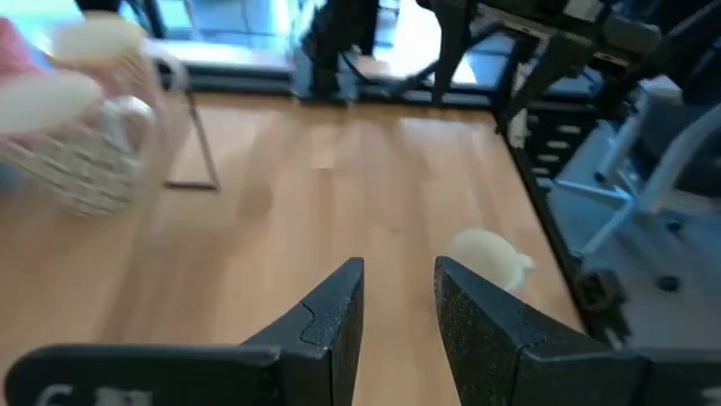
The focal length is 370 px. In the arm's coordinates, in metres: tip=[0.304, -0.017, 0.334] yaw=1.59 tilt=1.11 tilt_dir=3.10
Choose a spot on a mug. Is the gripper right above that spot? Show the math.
Mug: pixel (479, 248)
Spot straight below the gripper: below the picture
Offset right in the picture: about 0.154 m
Offset up in the picture: about 0.202 m
Picture right, in the arm's axes = (cos(yaw), sin(yaw)) = (cos(1.59), sin(1.59)) = (-0.019, 1.000)
Picture up, in the arm's axes = (-sin(yaw), cos(yaw)) = (-1.000, -0.019)
Move = offset right * picture right + offset up * picture up = 0.154 * (-0.019, 1.000) + 0.202 * (-1.000, -0.019) = (-0.205, 0.150) m
New position = tip + move = (0.304, -0.017) + (-0.205, 0.150) = (0.099, 0.133) m
Distance to move = sqrt((-0.205)^2 + 0.150^2) = 0.254 m
Lined up (within 0.02 m)? 0.254 >= 0.02, so no
